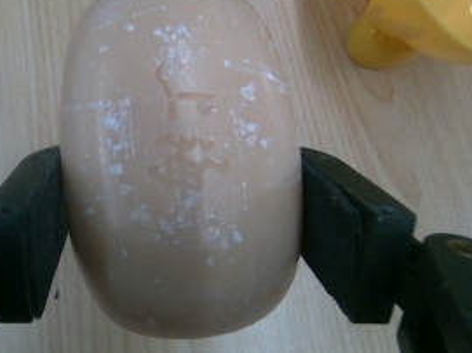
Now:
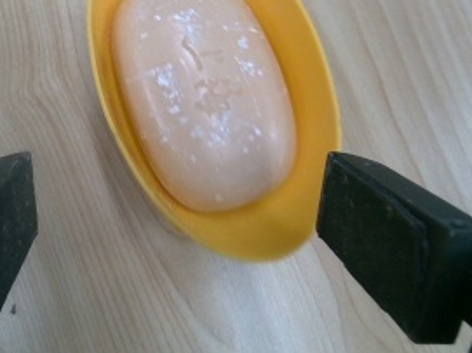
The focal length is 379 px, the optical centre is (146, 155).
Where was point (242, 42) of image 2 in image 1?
moved
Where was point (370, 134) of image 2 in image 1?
out of view
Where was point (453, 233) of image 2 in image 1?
on the gripper
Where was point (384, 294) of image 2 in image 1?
on the gripper
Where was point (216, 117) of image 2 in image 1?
moved
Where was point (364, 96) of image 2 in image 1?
out of view
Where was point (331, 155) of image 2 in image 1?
on the gripper
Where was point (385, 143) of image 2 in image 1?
out of view
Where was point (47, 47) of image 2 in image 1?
out of view
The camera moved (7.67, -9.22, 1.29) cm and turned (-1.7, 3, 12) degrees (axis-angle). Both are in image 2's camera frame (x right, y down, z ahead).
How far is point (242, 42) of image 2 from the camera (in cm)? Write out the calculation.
Match in image 1: it moved, so can't triangulate
Depth by eye: about 13.0 cm
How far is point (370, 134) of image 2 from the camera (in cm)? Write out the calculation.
Match in image 1: out of view, so can't triangulate
Depth by eye: about 17.3 cm
